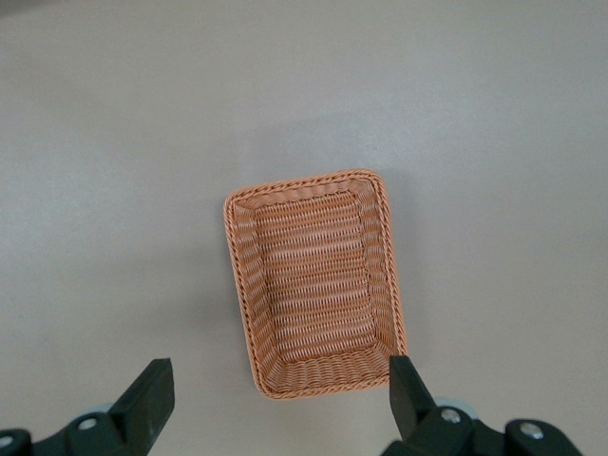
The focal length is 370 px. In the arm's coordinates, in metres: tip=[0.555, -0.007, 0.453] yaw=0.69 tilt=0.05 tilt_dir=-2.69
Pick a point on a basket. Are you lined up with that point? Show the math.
Basket: pixel (311, 241)
Going straight down, the gripper lands at: (311, 237)
Offset right in the image ≈ -0.001 m
Offset up in the image ≈ -0.007 m
Image right, in the arm's axes = (cos(yaw), sin(yaw)) = (cos(0.69), sin(0.69)) = (0.771, 0.637)
Image up, in the arm's axes = (-sin(yaw), cos(yaw)) = (-0.637, 0.771)
Move = offset right × image right + offset up × image up = -0.001 × (0.771, 0.637) + (-0.007) × (-0.637, 0.771) = (0.004, -0.006) m
Goal = tip + move = (0.555, -0.007) + (0.004, -0.006) = (0.559, -0.013) m
Length of the move = √(0.004² + (-0.006)²) = 0.007 m
Lined up (within 0.02 m)? 0.007 < 0.02, so yes
